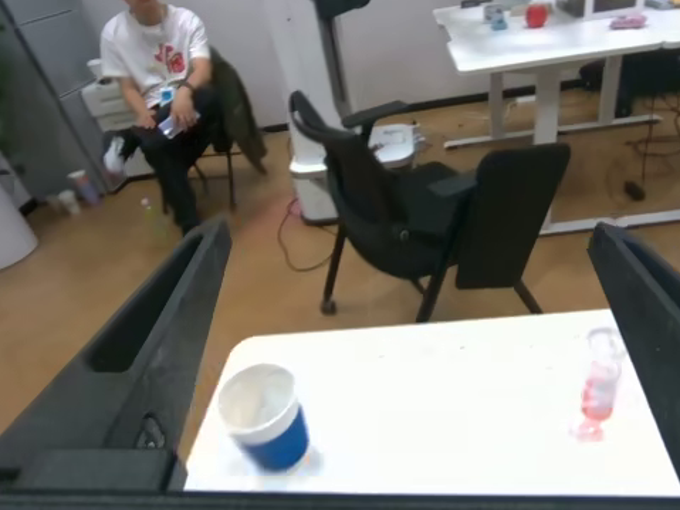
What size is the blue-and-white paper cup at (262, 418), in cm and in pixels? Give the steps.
Real span ≈ 9.8 cm
Edge pixels: (249, 368), (277, 470)
Span in pixels = √((277 - 249)² + (470 - 368)²) = 106 px
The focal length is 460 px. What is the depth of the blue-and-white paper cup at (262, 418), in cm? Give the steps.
Distance from the camera = focal length × real span / span in pixels = 460 × 9.8 / 106 = 42.5 cm
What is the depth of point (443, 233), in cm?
104.7
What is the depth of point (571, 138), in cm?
247.0
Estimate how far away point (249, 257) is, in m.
2.054
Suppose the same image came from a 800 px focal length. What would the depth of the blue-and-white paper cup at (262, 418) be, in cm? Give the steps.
Distance from the camera = focal length × real span / span in pixels = 800 × 9.8 / 106 = 74.0 cm
